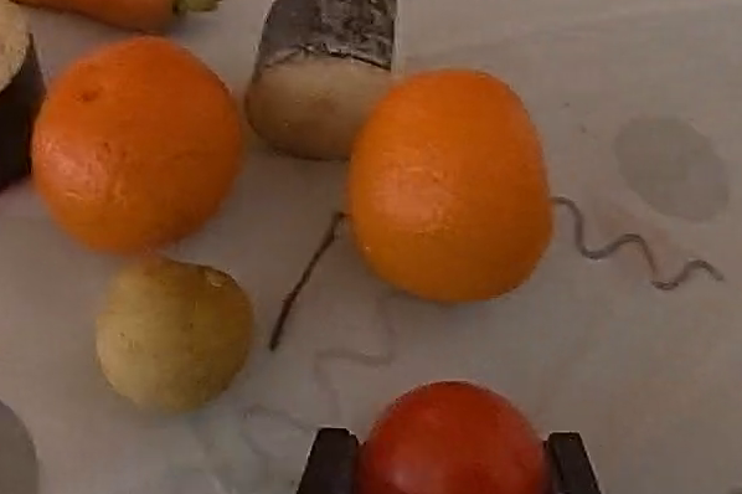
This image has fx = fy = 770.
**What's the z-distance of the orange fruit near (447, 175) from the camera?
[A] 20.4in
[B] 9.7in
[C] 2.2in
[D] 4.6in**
D

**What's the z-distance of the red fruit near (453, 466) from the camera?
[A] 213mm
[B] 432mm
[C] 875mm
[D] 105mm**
D

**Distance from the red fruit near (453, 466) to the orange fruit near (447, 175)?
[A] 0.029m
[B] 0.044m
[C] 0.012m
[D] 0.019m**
B

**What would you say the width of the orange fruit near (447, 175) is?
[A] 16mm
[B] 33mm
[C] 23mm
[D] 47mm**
B

